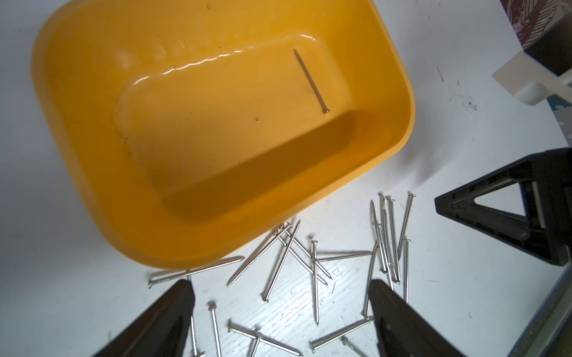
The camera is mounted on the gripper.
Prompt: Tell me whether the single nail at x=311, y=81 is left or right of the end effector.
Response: right

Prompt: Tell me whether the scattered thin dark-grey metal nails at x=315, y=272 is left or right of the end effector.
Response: right

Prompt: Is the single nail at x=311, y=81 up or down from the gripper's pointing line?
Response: up

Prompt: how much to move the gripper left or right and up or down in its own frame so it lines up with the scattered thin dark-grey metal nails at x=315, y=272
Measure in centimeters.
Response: right: 3.2 cm; down: 7.8 cm

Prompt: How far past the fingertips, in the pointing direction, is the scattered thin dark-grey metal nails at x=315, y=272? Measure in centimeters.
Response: 7.0 cm

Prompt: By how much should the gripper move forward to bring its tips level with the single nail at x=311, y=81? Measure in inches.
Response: 6.9 in

